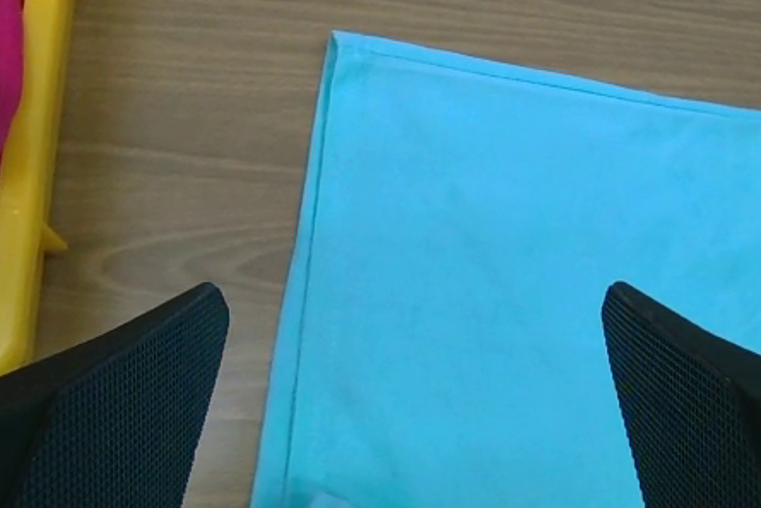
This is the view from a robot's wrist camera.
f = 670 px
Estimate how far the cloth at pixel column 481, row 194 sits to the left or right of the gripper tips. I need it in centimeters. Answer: 2.8 cm to the right.
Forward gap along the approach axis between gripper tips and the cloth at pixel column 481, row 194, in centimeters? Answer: 14.0 cm.
